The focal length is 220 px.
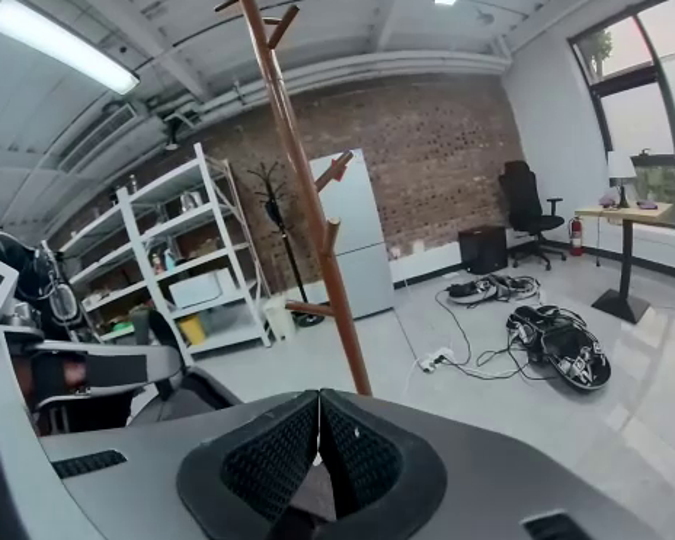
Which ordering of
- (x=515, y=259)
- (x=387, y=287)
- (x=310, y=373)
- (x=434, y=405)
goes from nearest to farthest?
(x=434, y=405) → (x=310, y=373) → (x=387, y=287) → (x=515, y=259)

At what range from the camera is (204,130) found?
202.0cm

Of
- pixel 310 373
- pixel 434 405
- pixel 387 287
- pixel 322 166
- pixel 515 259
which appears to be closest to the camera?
pixel 434 405

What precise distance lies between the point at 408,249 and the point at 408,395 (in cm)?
176.1

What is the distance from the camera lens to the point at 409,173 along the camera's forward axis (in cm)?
232.6

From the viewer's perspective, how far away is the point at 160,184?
153.6 centimetres

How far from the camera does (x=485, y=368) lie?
3.363ft

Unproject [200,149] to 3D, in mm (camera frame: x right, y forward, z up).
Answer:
(-1112, 1508, 1023)

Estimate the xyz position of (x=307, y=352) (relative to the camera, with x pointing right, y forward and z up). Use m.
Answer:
(-0.237, 1.692, -0.673)

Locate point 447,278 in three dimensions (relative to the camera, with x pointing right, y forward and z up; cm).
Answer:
(125.9, 240.6, -8.9)

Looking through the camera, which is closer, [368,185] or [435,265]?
[368,185]

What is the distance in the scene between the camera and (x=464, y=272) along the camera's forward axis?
2.441m

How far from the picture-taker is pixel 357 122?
85.36 inches

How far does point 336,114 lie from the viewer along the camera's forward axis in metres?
2.131

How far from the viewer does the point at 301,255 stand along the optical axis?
240.3cm

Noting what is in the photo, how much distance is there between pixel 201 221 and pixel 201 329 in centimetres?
116.0

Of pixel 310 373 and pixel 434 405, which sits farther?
pixel 310 373

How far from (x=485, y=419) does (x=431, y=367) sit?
433mm

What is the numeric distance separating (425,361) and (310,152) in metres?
2.199

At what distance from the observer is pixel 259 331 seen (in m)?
1.897

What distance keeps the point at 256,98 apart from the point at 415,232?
7.226 feet

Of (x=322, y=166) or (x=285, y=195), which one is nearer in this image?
(x=322, y=166)

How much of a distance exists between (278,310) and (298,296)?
22.41 inches
